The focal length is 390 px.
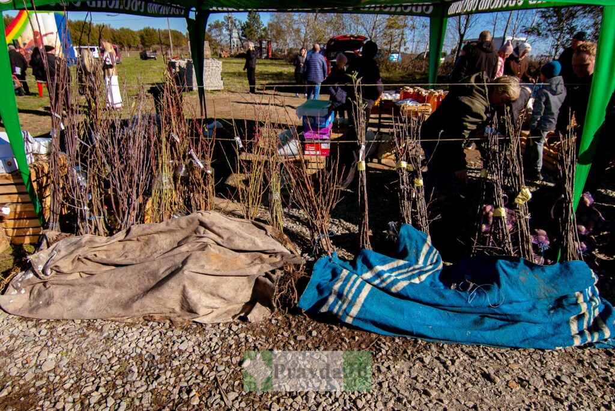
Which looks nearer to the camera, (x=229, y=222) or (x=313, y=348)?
(x=313, y=348)

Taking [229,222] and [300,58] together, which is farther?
[300,58]

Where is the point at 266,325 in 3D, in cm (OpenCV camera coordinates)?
(-27, 78, 252)

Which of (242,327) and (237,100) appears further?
(237,100)

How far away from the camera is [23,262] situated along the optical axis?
10.00 ft

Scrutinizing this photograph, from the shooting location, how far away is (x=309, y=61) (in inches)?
324

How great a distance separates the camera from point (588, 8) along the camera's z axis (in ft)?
41.9

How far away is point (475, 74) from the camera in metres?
3.35

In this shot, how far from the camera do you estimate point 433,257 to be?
2.91 m

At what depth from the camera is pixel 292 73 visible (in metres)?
17.5

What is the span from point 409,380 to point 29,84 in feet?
49.1

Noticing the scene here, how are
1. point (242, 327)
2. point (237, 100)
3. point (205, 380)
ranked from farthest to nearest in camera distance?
point (237, 100) → point (242, 327) → point (205, 380)

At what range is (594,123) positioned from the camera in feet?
9.59

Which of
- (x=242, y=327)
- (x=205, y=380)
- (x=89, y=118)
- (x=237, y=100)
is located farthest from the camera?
(x=237, y=100)

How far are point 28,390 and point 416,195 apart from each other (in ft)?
9.28

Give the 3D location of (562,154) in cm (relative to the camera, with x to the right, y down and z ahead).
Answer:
(191, -38, 289)

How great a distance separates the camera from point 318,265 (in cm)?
267

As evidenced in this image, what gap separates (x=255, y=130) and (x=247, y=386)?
6.23ft

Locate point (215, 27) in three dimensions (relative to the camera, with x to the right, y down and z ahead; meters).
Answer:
(-7.47, -14.41, 31.34)

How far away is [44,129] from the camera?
23.5 ft

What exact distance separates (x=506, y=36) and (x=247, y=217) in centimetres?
1783

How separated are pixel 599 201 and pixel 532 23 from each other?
14.2m

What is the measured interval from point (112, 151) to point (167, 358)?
162cm
